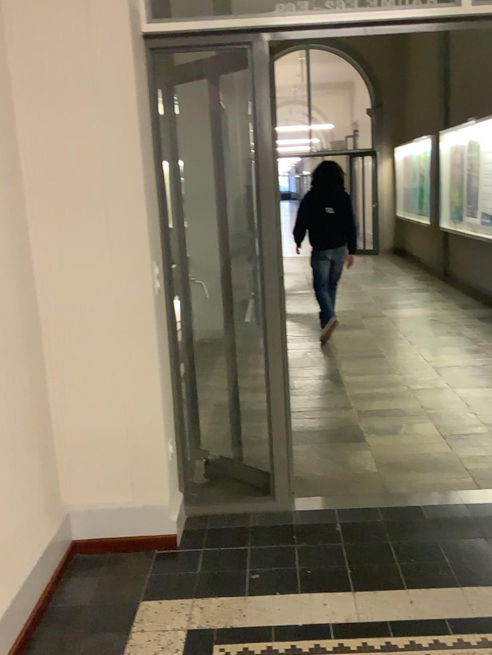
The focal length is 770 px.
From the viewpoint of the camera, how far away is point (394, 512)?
3507 millimetres

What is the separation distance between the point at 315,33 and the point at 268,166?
1.87ft

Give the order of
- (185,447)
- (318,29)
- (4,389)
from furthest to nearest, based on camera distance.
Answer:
(185,447) → (318,29) → (4,389)

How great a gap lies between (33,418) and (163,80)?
1518mm

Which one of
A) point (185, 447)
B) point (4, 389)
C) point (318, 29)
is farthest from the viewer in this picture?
point (185, 447)

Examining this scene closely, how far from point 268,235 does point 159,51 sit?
0.89 m

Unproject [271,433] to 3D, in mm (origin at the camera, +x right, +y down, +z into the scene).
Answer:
(121, 497, 3580)

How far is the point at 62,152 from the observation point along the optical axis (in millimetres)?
3061

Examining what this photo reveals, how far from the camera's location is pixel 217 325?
3521 millimetres

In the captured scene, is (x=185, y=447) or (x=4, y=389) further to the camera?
(x=185, y=447)

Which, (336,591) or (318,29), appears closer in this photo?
(336,591)

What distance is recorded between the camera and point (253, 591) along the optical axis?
2891mm

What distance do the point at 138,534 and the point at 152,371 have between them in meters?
0.72

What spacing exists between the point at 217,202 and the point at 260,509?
1.44 metres

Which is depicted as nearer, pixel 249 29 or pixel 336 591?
pixel 336 591

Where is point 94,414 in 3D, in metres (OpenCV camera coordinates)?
(-0.64, 0.37, 3.25)

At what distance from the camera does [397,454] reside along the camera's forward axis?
423cm

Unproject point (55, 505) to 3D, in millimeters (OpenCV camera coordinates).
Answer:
(-806, 753, 3241)

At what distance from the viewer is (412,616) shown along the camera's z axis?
2643 mm

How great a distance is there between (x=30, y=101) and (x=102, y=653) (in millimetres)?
2055

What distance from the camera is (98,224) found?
3.11m

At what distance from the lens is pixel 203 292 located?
348 centimetres

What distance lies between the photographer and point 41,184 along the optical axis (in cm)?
308
